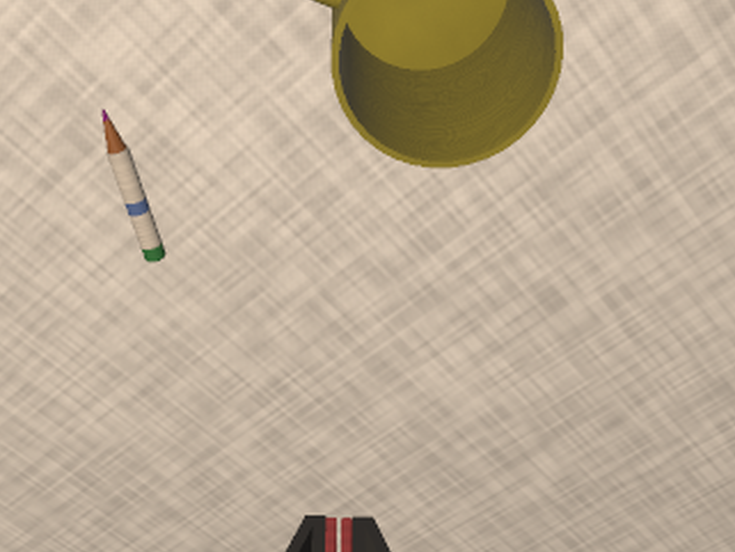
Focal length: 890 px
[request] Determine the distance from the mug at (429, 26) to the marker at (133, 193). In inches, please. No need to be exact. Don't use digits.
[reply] Seven inches
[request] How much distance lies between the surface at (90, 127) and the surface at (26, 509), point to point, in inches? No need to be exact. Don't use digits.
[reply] Twelve inches
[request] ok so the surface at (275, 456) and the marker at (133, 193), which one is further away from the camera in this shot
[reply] The surface at (275, 456)
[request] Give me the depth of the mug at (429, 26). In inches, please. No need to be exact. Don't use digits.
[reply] Eighteen inches
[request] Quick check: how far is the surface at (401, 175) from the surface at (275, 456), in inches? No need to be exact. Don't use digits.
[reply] Nine inches
